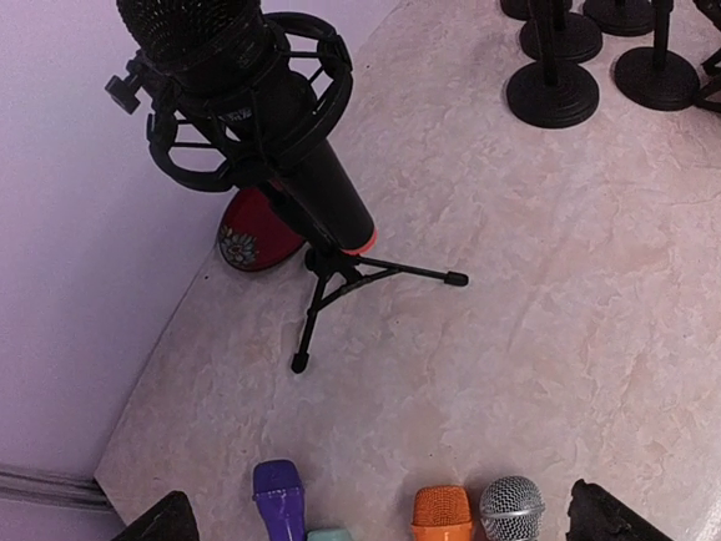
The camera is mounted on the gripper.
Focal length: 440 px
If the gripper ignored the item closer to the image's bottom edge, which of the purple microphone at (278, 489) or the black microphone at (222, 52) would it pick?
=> The black microphone.
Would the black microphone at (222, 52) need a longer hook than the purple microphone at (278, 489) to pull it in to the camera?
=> No.
